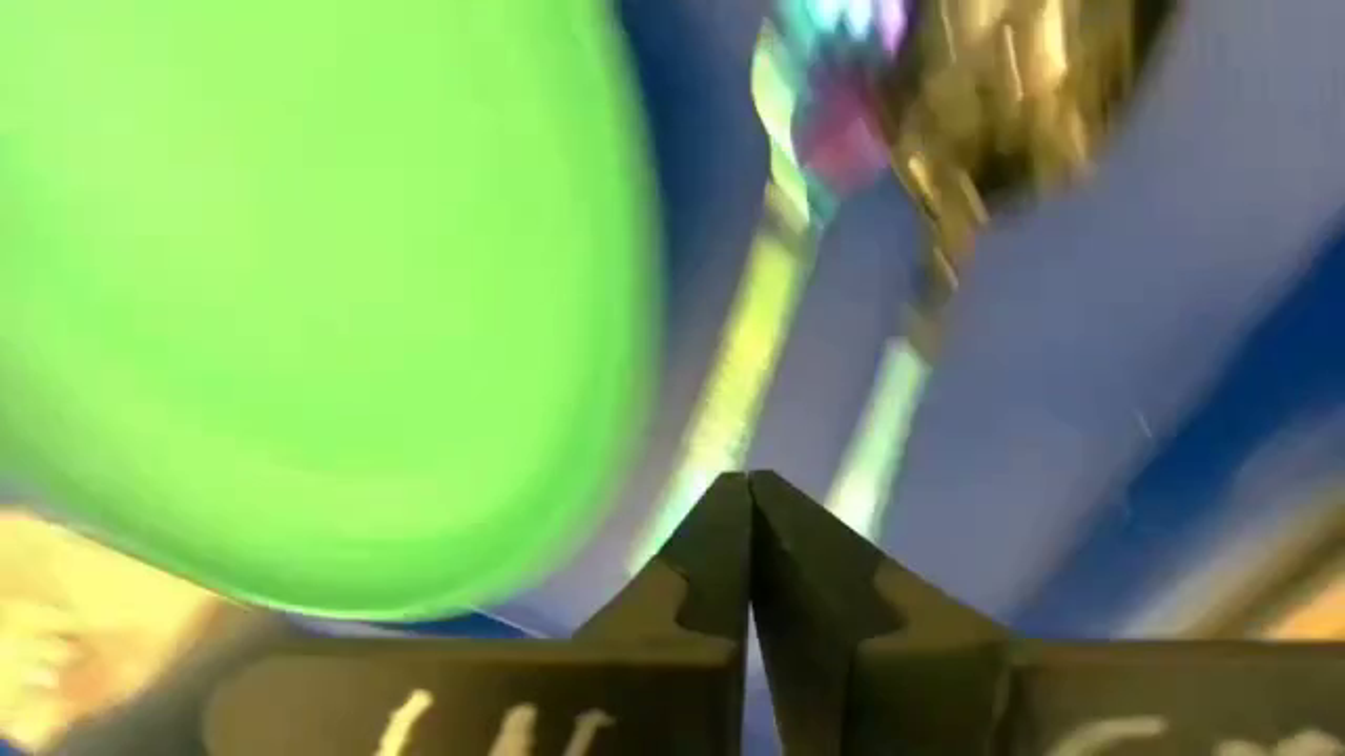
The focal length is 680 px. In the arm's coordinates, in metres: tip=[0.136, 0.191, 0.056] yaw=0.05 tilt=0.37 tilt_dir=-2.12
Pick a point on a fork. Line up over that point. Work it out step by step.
Fork: pixel (734, 379)
Going straight down, the gripper lands at: (779, 307)
Gap right in the image ≈ -0.009 m
Gap up in the image ≈ -0.022 m
Image right, in the arm's axes = (cos(yaw), sin(yaw)) = (cos(0.05), sin(0.05)) = (0.999, 0.050)
Image up, in the arm's axes = (-sin(yaw), cos(yaw)) = (-0.050, 0.999)
Move = gap right · image right + gap up · image up = -0.009 · (0.999, 0.050) + (-0.022) · (-0.050, 0.999) = (-0.008, -0.022) m
Target = tip + move = (0.136, 0.191) + (-0.008, -0.022) = (0.128, 0.169) m
Length of the move = √((-0.008)² + (-0.022)²) = 0.023 m
Lined up before moving (within 0.02 m)? 0.023 ≥ 0.02, so no
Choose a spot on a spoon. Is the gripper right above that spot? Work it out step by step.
Spoon: pixel (988, 106)
Going straight down, the gripper lands at: (779, 307)
Gap right in the image ≈ 0.033 m
Gap up in the image ≈ 0.046 m
Image right, in the arm's axes = (cos(yaw), sin(yaw)) = (cos(0.05), sin(0.05)) = (0.999, 0.050)
Image up, in the arm's axes = (-sin(yaw), cos(yaw)) = (-0.050, 0.999)
Move = gap right · image right + gap up · image up = 0.033 · (0.999, 0.050) + 0.046 · (-0.050, 0.999) = (0.031, 0.048) m
Target = tip + move = (0.136, 0.191) + (0.031, 0.048) = (0.167, 0.239) m
Length of the move = √(0.031² + 0.048²) = 0.057 m
Lined up (within 0.02 m)? 0.057 ≥ 0.02, so no
